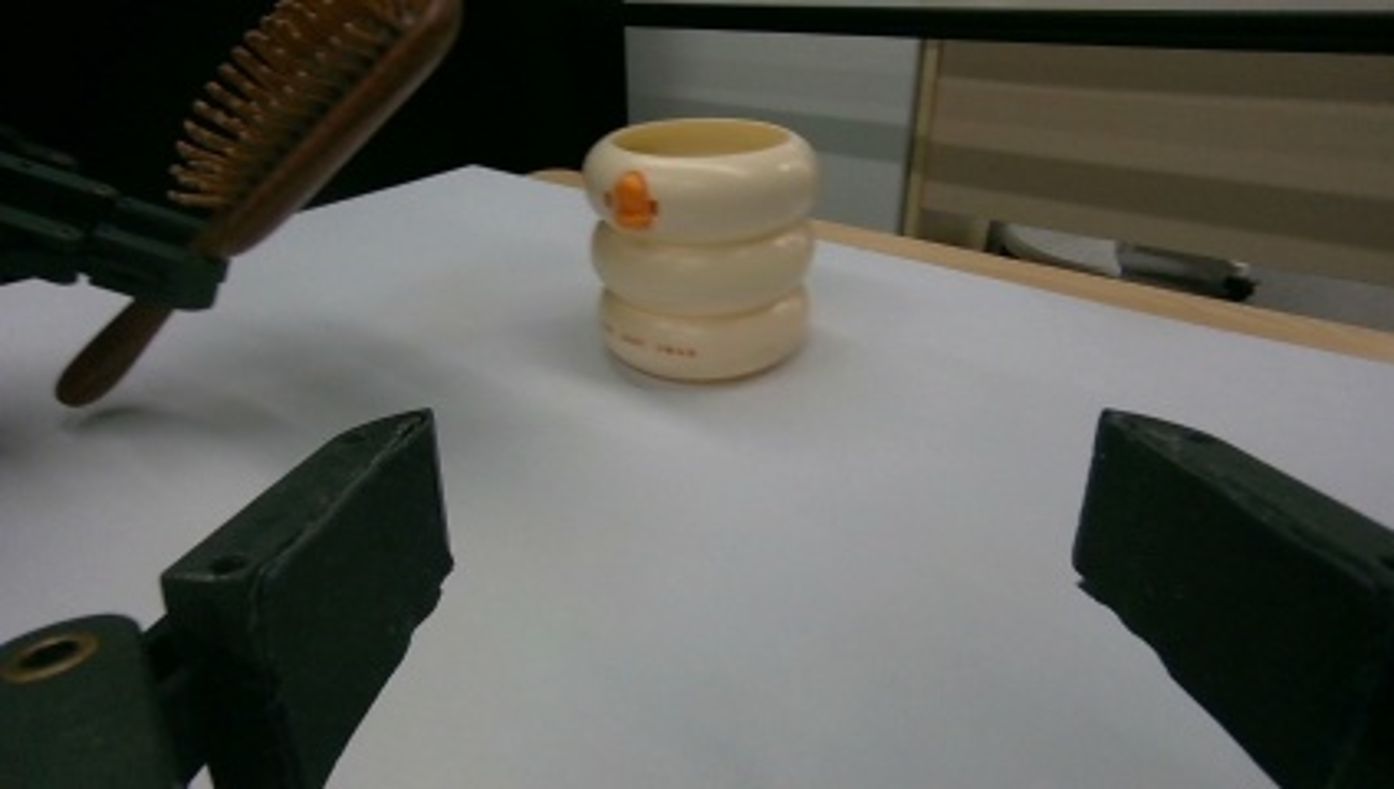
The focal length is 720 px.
Question: For my lab report, what is the width of the cream holder at <698, 182>, in centimetres? Number only.
Answer: 9.6

Question: How far is the wooden hairbrush at <320, 73> to the cream holder at <698, 182>, in centimetres? Number only.
Answer: 13.6

Question: Find the depth of the wooden hairbrush at <320, 73>. (in centimetres) Number only.
Answer: 23.8

